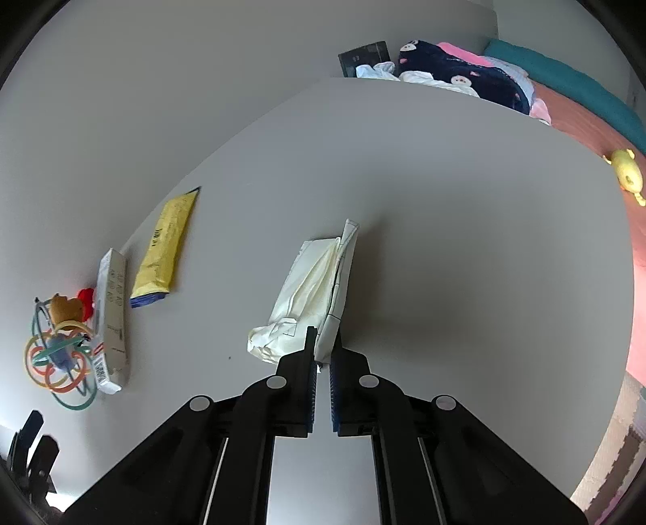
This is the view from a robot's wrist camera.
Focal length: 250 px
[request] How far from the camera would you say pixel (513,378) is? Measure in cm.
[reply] approx. 9.2 cm
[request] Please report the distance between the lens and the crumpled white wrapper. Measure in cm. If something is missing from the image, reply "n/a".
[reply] approx. 11.9 cm
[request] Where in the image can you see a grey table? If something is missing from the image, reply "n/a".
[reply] (444,242)
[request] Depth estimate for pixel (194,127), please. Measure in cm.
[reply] approx. 26.0 cm
